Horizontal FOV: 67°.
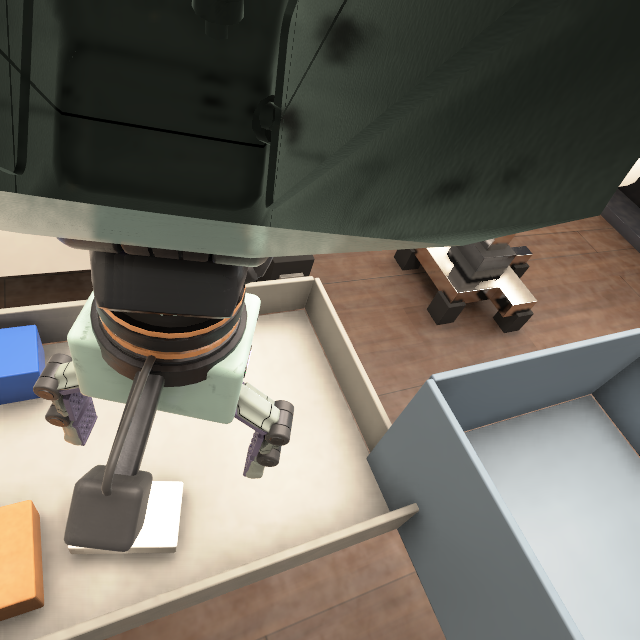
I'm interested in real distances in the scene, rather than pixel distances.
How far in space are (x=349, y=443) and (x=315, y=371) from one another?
0.103m

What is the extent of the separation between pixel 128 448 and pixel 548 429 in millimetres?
608

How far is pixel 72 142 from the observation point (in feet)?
0.414

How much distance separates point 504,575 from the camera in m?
0.371

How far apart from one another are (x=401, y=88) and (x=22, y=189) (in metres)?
0.095

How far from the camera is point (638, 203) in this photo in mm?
2368

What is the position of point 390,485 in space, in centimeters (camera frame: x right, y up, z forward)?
(7.5, -17.6, 51.1)

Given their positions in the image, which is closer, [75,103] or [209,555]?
[75,103]

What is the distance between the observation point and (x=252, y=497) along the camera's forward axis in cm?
49.3

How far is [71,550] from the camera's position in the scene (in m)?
0.412

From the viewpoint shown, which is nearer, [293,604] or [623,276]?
[293,604]

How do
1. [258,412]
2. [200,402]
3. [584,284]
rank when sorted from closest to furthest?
[200,402] → [258,412] → [584,284]

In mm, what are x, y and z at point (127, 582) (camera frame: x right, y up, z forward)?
(-168, -230, 420)

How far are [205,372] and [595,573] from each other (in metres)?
0.547

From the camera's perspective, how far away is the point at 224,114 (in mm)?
135

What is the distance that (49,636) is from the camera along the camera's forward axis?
0.338 metres

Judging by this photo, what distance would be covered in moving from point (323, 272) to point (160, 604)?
126.8 cm

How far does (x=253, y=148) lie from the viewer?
137 mm

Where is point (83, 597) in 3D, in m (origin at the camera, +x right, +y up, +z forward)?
(-0.200, -0.234, 0.405)

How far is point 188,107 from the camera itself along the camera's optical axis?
13.2 centimetres

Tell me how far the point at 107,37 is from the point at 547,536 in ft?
2.028

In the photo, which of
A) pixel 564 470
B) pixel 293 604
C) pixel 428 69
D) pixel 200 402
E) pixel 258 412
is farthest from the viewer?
pixel 293 604

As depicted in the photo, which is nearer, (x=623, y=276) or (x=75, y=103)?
(x=75, y=103)
